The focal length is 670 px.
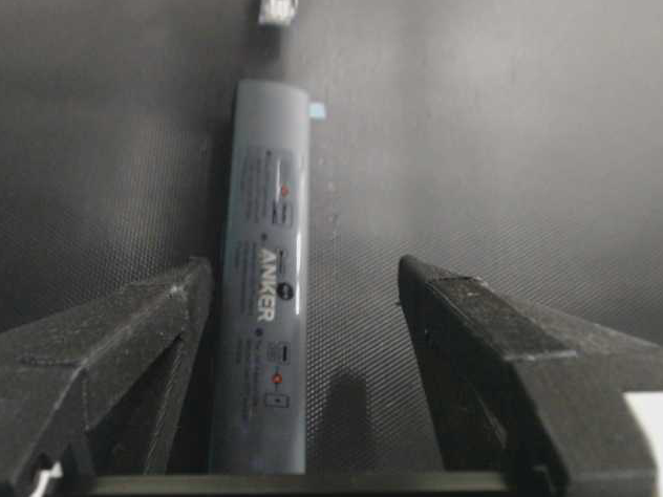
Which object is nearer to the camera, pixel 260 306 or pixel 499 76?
pixel 260 306

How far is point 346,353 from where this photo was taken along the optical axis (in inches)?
7.36

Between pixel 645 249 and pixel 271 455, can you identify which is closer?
pixel 271 455

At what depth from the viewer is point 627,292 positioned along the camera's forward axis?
22.2cm

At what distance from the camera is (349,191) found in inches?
8.54

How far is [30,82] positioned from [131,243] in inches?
2.74

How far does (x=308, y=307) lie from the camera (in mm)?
191

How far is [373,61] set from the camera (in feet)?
0.813

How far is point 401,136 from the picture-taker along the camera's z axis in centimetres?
23.3

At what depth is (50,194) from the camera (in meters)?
0.194

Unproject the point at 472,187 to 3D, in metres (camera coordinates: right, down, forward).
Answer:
(0.048, -0.021, 0.229)

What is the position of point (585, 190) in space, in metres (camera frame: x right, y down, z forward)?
(0.091, -0.021, 0.240)

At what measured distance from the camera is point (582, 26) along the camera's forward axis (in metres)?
0.284

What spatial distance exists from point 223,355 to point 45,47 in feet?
0.428

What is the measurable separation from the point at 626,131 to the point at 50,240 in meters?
0.211

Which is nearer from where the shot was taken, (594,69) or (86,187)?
(86,187)

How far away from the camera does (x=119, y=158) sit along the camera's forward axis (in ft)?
0.672

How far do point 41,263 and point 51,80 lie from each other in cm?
6.9

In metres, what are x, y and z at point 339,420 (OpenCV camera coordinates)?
(0.002, 0.046, 0.176)

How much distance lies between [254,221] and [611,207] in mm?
134
